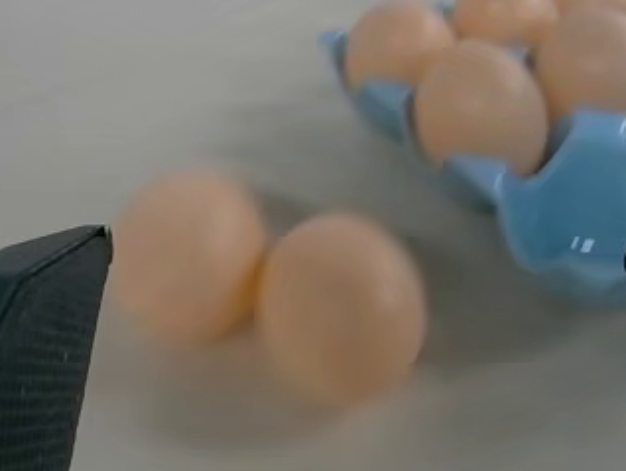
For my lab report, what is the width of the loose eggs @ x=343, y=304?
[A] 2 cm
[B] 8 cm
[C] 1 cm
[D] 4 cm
D
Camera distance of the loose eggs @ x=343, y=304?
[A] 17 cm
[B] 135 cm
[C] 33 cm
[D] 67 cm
A
